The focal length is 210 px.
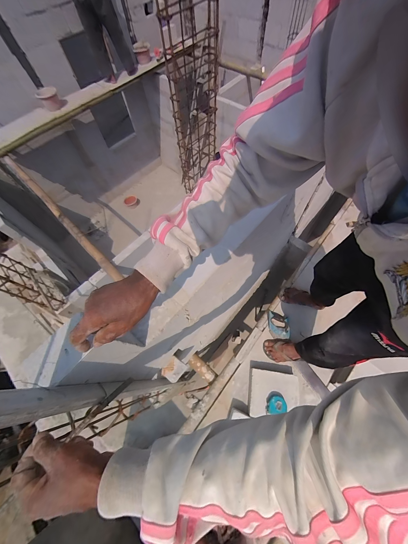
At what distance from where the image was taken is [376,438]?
0.551 feet

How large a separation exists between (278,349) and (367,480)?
3.217ft

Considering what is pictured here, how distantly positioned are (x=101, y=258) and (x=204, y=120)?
127.2cm

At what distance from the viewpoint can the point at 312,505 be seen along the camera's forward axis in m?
0.194

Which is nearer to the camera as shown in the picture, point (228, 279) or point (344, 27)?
point (344, 27)

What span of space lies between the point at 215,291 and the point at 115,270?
1.068 metres

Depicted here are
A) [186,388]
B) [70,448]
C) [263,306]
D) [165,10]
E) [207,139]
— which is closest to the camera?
[70,448]

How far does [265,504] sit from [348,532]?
0.218ft

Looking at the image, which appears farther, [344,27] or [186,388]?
[186,388]

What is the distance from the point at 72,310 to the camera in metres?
1.549

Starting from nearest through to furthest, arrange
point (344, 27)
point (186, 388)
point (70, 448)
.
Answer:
1. point (344, 27)
2. point (70, 448)
3. point (186, 388)

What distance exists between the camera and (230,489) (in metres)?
0.211

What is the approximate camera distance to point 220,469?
224mm

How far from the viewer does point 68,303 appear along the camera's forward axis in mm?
1492

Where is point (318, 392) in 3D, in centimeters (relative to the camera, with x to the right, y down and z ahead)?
(56.3, 59.4, 101.9)

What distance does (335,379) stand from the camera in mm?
1178

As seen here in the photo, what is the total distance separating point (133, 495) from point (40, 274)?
167.1 centimetres

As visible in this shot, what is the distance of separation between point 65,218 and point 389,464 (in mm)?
2195

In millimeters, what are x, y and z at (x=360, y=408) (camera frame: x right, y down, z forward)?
(145, 126, 192)

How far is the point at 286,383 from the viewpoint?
0.984 meters

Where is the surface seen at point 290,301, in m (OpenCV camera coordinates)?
(0.510, 0.172, 1.227)

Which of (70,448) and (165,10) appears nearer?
(70,448)

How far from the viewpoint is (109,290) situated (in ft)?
0.996
